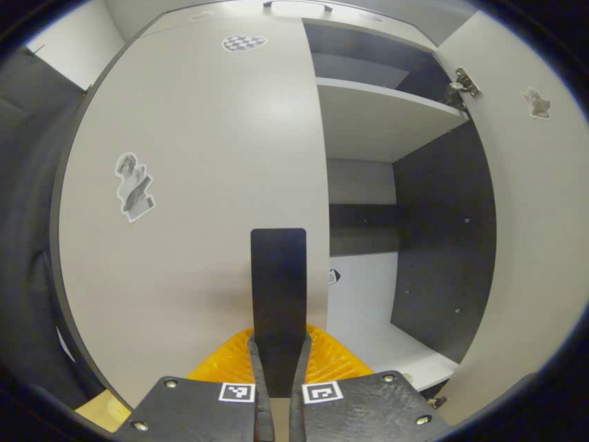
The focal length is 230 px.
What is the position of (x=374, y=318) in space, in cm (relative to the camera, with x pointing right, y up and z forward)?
(9.2, -12.3, 21.7)

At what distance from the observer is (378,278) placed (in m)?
0.218

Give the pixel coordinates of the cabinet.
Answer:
[109,260]

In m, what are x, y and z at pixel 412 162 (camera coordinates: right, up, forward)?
(0.110, 0.060, 0.179)

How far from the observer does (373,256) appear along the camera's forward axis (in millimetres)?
216

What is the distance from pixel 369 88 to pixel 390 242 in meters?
0.172

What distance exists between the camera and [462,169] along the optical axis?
12.0 cm

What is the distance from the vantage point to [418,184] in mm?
175

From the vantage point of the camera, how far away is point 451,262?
0.445 feet

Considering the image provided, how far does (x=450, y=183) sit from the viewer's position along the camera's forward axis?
0.440ft

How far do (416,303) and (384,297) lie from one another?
4.6 cm

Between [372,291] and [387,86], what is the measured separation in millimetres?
239

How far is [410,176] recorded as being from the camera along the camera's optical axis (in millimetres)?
185

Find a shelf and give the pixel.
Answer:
(381, 123)

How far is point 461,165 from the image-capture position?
0.392 feet

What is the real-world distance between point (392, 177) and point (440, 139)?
3.30 inches
